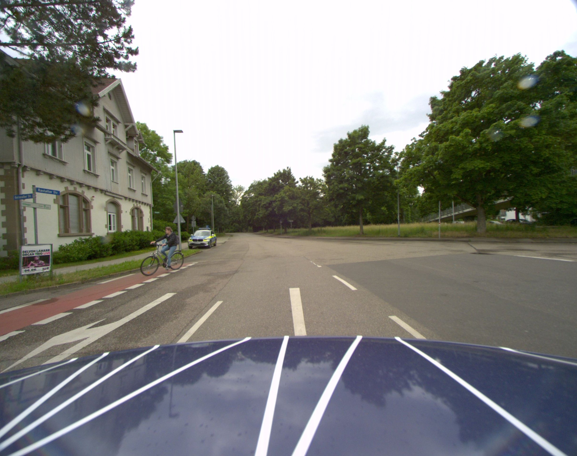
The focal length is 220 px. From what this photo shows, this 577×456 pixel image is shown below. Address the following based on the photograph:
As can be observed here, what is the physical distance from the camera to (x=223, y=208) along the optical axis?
172ft

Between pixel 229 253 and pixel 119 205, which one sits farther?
pixel 119 205

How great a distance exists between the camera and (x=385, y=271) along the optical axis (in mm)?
7183

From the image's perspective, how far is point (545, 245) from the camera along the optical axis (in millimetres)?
12700

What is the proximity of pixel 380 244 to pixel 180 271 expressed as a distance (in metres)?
13.5

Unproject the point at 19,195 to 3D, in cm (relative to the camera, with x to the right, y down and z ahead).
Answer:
(-1231, -148, 978)

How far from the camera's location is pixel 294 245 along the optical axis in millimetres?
17949

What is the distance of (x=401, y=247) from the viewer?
13788 millimetres

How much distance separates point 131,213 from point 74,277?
1495 cm

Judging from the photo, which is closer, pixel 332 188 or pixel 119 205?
pixel 119 205

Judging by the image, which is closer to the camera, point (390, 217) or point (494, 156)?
point (494, 156)

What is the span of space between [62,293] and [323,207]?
29876 millimetres

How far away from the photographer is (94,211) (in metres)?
15.2

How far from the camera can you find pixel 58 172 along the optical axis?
39.5 feet

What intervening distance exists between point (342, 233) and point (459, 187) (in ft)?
54.9

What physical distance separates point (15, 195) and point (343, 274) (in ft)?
48.3

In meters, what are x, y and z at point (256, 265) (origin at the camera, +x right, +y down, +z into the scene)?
(-1.41, 1.64, 9.54)

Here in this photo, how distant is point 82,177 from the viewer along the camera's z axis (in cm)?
1388

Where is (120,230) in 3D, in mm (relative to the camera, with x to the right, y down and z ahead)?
(-14485, 188, 18475)

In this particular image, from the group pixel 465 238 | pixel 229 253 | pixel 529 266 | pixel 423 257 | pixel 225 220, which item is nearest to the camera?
pixel 529 266

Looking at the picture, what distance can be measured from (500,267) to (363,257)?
4.60 meters

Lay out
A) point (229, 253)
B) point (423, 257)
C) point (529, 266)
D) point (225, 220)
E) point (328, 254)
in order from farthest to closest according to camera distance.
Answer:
point (225, 220), point (229, 253), point (328, 254), point (423, 257), point (529, 266)

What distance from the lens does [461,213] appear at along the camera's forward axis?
3560 cm
